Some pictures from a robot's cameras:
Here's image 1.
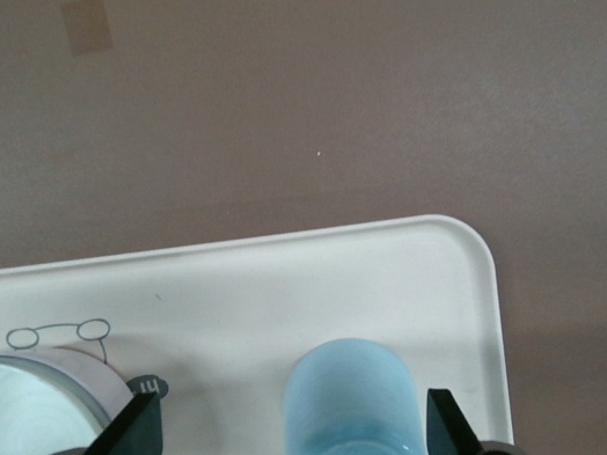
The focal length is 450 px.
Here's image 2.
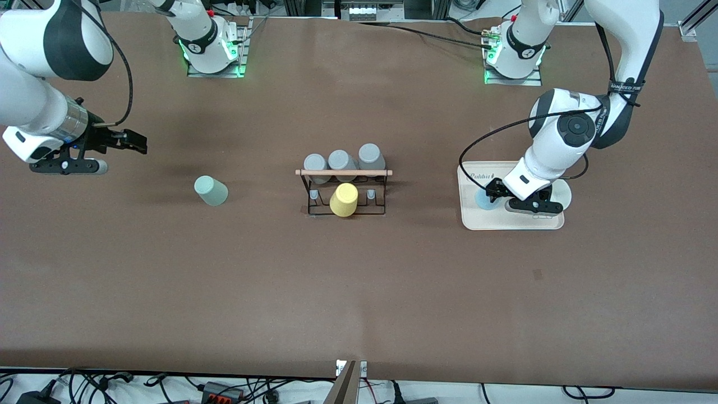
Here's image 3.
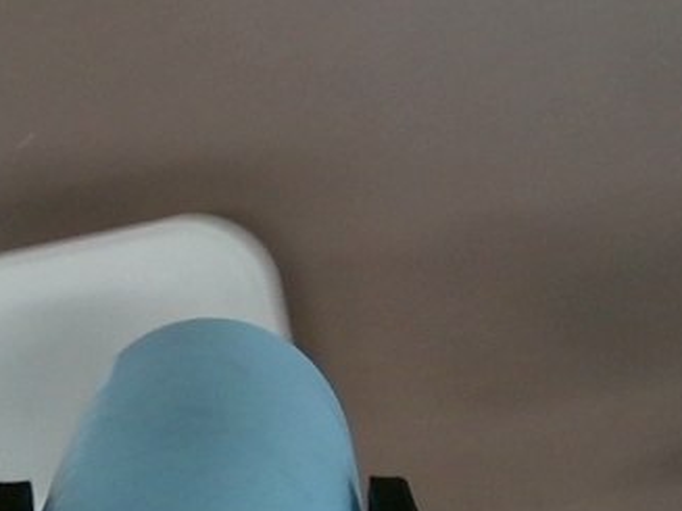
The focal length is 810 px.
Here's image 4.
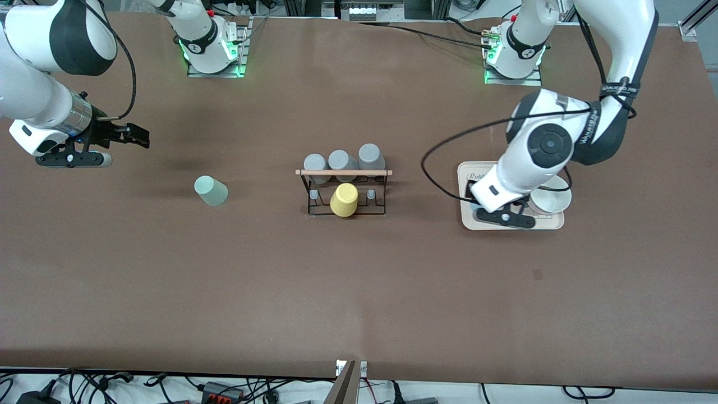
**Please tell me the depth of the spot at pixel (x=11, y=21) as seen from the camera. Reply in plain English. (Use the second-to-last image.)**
The range from the camera to the spot at pixel (x=11, y=21) is 296 mm.

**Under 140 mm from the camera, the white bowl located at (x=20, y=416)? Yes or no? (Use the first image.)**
No

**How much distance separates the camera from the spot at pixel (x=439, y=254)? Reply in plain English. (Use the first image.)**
Seen from the camera, the spot at pixel (x=439, y=254) lies at a depth of 246 mm.

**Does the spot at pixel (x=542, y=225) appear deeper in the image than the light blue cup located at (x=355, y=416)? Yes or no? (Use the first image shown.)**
Yes

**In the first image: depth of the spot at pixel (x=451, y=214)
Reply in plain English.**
From where the picture was taken, the spot at pixel (x=451, y=214) is about 247 mm away.

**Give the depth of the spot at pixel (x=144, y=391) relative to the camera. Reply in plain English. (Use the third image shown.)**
The camera sees the spot at pixel (x=144, y=391) at a depth of 163 mm.

